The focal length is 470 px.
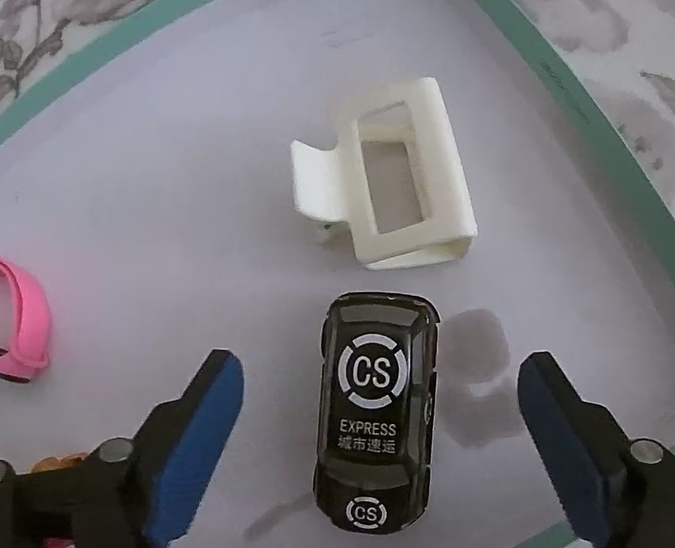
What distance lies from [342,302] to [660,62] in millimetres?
167

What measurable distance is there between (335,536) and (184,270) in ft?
0.346

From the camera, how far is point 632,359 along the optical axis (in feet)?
0.425

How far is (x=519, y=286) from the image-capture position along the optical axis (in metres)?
0.141

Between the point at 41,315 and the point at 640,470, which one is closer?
the point at 640,470

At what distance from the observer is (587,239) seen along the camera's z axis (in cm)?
13.9

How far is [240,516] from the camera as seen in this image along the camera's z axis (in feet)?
0.470

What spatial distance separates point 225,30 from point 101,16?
0.094m

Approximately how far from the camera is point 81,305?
0.169 metres

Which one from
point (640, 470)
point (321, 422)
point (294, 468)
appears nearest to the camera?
point (640, 470)

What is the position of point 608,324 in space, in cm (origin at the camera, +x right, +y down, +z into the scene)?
(8.7, 1.8, 13.3)

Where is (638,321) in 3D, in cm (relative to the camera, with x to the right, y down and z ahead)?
(9.8, 1.8, 13.1)

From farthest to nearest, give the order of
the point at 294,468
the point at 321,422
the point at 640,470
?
the point at 294,468
the point at 321,422
the point at 640,470

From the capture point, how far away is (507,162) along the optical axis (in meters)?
0.149

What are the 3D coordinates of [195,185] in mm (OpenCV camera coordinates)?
(-54, -32, 169)

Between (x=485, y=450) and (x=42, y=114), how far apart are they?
228 millimetres

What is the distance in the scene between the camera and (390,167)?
15.4cm

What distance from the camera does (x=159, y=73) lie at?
0.598 feet

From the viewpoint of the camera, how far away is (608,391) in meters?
0.130

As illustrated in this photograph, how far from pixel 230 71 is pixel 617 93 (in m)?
0.158

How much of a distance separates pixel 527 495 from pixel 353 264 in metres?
0.096

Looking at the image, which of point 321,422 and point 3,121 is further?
point 3,121

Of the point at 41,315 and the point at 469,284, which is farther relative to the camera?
the point at 41,315
